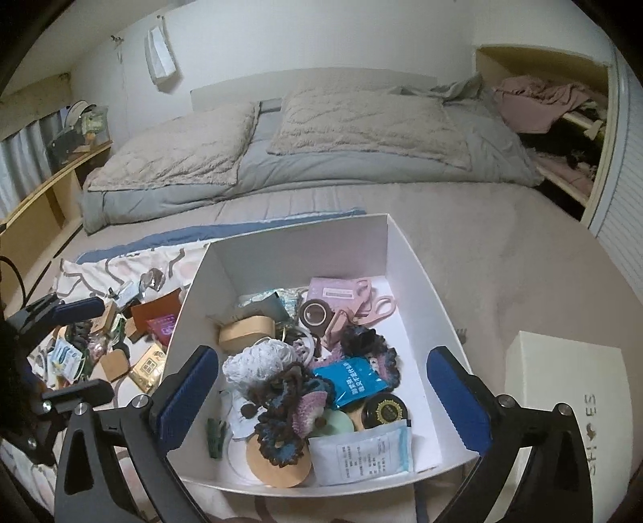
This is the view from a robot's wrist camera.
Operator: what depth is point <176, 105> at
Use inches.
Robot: 31.9 inches.
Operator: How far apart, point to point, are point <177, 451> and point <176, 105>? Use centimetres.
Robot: 130.0 centimetres.
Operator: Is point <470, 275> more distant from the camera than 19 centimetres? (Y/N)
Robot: Y.
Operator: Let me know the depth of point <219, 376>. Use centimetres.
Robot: 29.0 centimetres.
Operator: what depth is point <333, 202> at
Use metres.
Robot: 0.643 metres.
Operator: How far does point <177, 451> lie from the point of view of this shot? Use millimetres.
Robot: 157 millimetres.
